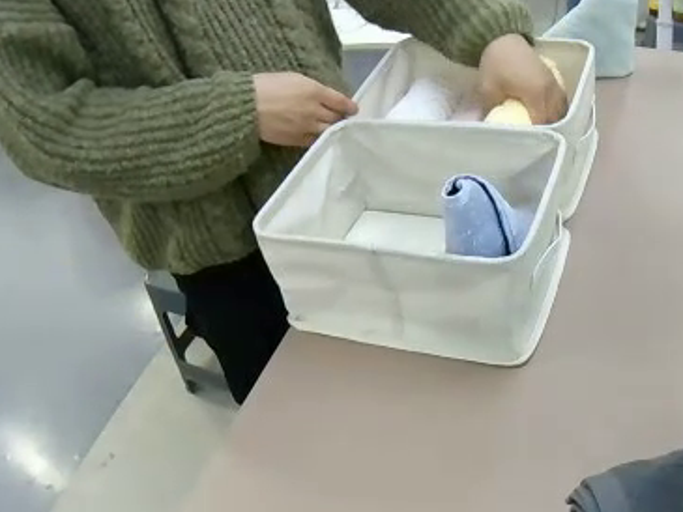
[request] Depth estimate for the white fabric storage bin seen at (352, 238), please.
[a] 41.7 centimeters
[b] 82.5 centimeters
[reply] b
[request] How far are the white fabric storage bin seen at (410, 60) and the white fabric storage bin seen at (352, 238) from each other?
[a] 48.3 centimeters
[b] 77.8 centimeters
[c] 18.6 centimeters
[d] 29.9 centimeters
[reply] d
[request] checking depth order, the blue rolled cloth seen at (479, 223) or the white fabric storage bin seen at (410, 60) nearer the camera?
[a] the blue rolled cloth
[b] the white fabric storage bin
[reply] a
